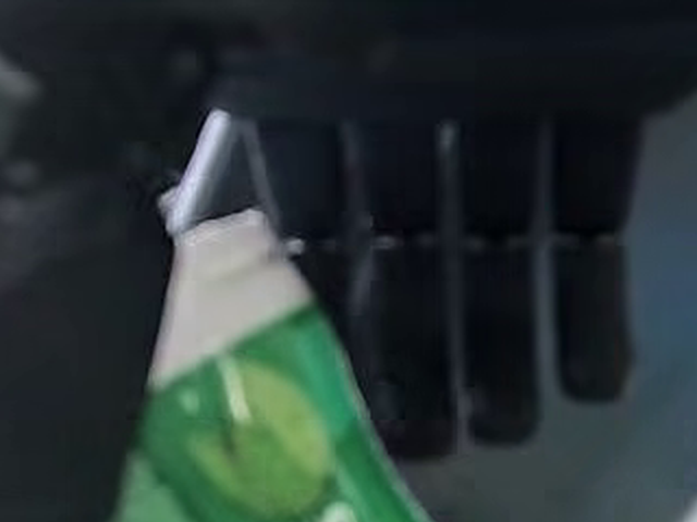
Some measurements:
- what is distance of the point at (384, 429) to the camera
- 105 millimeters
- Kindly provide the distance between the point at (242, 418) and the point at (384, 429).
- 30 millimeters
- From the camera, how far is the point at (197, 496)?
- 81 millimeters
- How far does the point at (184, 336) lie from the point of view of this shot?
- 81 millimeters
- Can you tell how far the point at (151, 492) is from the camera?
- 81 millimeters
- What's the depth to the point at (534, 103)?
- 73 millimeters
